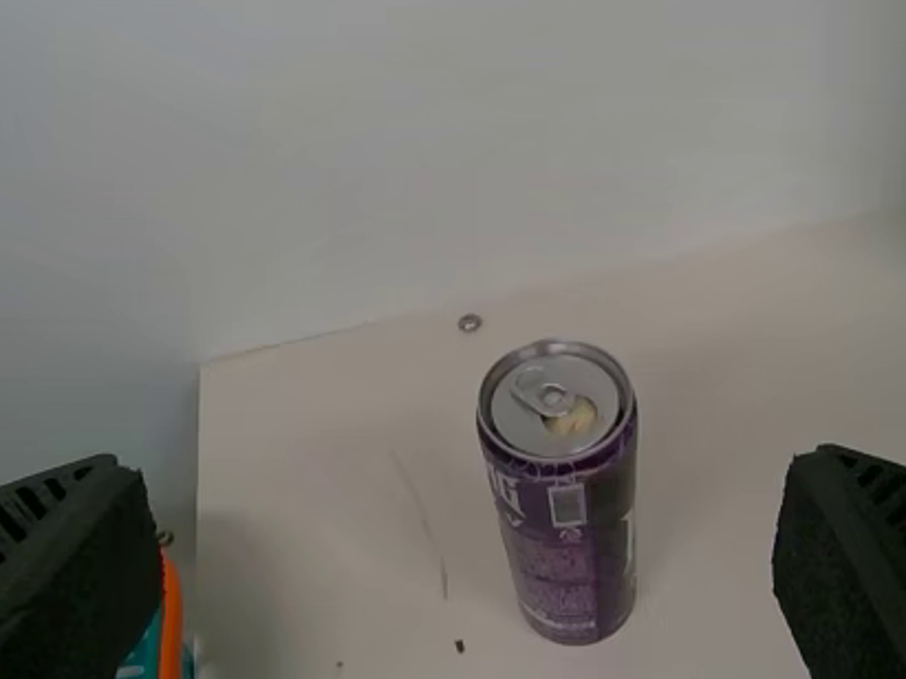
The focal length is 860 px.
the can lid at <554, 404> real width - 5 cm
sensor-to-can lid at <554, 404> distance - 30 cm
